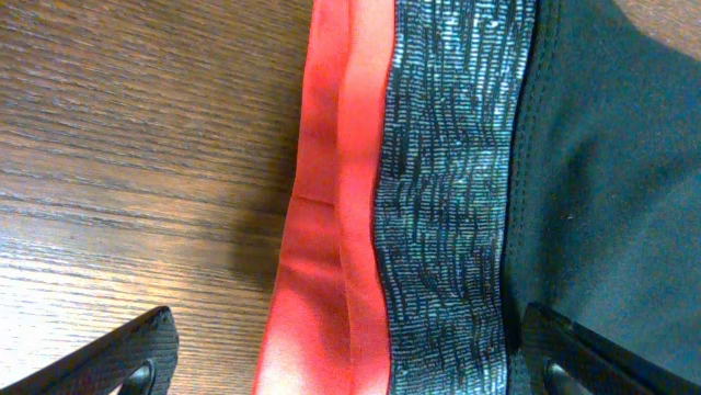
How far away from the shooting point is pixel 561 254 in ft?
0.453

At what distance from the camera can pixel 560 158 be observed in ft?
0.437

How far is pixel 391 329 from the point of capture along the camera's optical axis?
0.103m

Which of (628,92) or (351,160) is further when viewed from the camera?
(628,92)

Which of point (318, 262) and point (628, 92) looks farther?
point (628, 92)

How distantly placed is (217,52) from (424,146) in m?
0.069

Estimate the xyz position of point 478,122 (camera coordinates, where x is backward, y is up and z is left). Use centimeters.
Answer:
(-11.2, 2.4, -4.0)

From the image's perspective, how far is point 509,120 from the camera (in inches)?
4.56

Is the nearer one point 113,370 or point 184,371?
point 113,370

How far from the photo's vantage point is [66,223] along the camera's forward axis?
10.4 centimetres

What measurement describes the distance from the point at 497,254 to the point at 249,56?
0.333 feet

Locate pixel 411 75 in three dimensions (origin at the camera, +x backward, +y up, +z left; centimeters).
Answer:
(-10.4, 3.6, -1.7)

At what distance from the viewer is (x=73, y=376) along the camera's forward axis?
2.42 inches

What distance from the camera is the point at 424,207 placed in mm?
108

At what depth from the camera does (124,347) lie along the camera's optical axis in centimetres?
7.4

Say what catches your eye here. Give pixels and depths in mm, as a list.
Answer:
- grey waistband (449, 198): 111 mm

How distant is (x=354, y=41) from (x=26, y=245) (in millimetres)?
112

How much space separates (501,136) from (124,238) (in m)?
0.123
